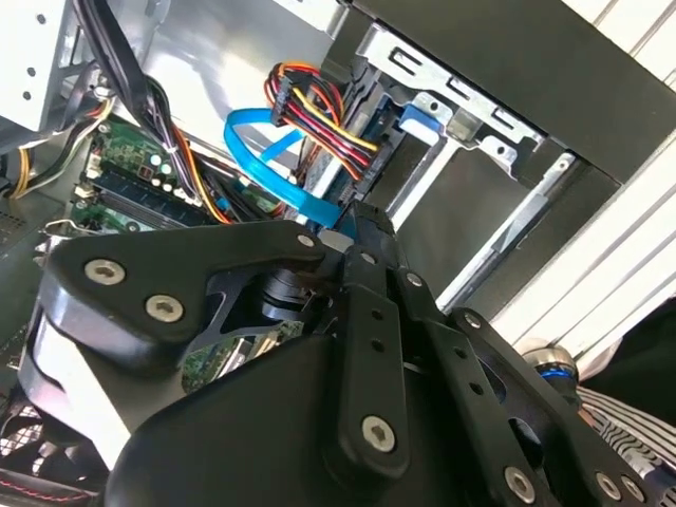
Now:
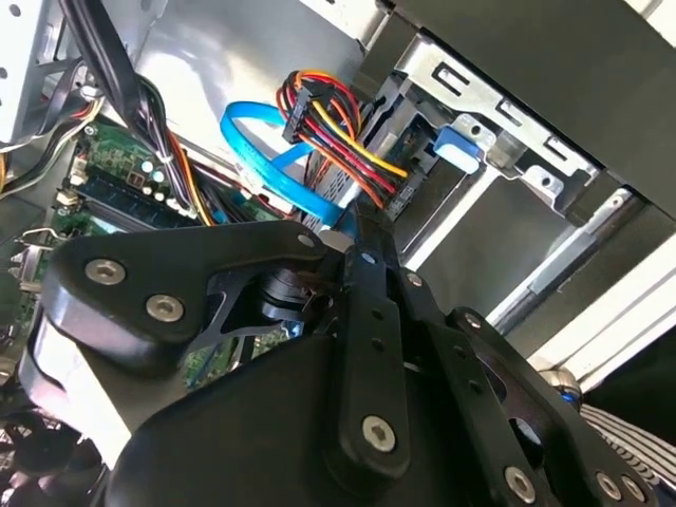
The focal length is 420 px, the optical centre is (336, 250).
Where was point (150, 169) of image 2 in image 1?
[158, 162]
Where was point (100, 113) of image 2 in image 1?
[112, 112]
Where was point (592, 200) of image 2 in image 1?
[540, 164]
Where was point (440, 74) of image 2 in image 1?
[396, 57]
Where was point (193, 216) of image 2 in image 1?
[199, 204]
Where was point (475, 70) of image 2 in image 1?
[425, 52]
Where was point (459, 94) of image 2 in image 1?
[414, 74]
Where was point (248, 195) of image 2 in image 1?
[247, 182]
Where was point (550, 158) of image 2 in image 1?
[499, 128]
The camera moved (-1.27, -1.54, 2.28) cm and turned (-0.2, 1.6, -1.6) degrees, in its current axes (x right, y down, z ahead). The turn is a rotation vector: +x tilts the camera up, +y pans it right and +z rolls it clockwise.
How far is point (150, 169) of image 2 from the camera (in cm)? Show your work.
Same point in image 1: (158, 162)
Lens distortion: small
Corrected for the turn = (158, 162) rotated by (0.2, -1.6, 1.6) degrees = (146, 154)
Shift in y = 154 - 169 = -15 px
Pixels from centre = 154 - 250 = -96 px
Depth = (focal length · move down - pixels from centre · move ahead) / shift = (420 · (-1.54) - (-96) · 2.28) / (-15) = (-646.8 - (-218.88)) / (-15) = -427.92 / (-15) = 28.5 cm
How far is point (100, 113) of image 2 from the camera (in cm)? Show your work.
Same point in image 1: (112, 112)
Lens distortion: small
Corrected for the turn = (112, 112) rotated by (0.2, -1.6, 1.6) degrees = (100, 102)
Shift in y = 102 - 113 = -11 px
Pixels from centre = 102 - 250 = -148 px
Depth = (focal length · move down - pixels from centre · move ahead) / shift = (420 · (-1.54) - (-148) · 2.28) / (-11) = (-646.8 - (-337.44)) / (-11) = -309.36 / (-11) = 28.1 cm
